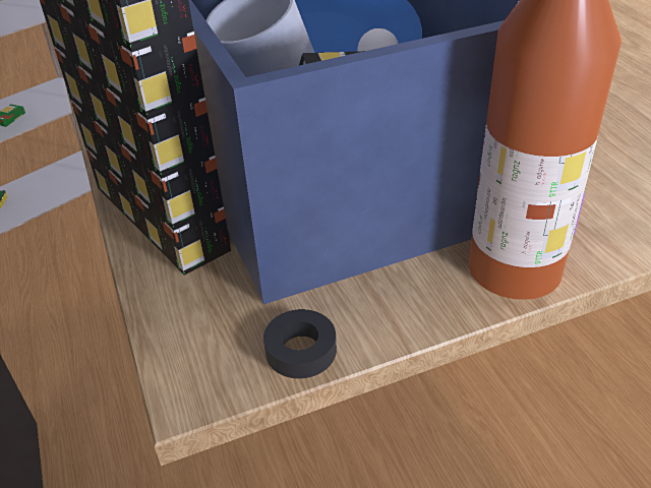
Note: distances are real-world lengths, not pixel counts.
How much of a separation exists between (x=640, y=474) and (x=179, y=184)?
1296mm

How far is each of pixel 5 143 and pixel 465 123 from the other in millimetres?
2412

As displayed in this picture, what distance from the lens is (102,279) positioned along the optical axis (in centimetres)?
201.0

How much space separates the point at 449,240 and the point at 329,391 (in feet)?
0.678

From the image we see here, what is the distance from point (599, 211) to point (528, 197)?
0.673 feet

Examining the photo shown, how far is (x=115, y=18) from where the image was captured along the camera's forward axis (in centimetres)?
51.8

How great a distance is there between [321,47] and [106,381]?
123.4 centimetres

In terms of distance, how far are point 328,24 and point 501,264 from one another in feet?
1.160

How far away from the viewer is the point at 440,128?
1.948 ft

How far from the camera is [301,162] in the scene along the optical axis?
0.558 meters

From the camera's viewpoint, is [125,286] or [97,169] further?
[97,169]

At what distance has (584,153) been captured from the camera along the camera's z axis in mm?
537

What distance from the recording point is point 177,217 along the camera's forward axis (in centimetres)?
63.0

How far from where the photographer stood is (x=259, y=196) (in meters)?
0.563

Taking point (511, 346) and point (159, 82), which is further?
point (511, 346)

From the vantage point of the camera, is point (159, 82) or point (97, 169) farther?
point (97, 169)

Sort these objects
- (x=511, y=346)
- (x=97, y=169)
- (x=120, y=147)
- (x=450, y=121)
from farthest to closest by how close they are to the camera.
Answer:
(x=511, y=346) → (x=97, y=169) → (x=120, y=147) → (x=450, y=121)

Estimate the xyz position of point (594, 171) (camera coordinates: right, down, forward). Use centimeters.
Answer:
(30.2, -8.2, 77.8)

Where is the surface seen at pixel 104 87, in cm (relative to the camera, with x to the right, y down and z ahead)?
(-19.5, -13.8, 61.1)

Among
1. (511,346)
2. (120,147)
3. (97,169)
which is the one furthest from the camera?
(511,346)

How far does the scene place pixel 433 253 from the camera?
683mm

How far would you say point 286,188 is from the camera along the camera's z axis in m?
0.568

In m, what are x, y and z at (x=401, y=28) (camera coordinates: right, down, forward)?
(0.082, -0.234, 0.753)
